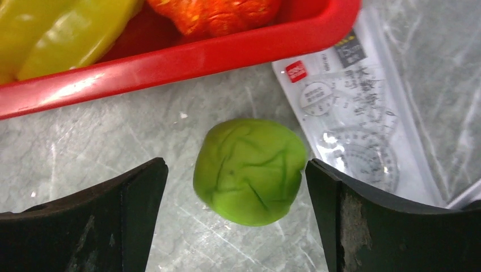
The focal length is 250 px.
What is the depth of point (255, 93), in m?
0.182
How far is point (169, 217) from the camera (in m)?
0.201
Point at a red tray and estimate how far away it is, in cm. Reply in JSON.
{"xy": [152, 59], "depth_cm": 9.8}
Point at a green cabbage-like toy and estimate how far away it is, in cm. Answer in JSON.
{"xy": [253, 154], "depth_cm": 13.2}
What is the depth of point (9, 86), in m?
0.098
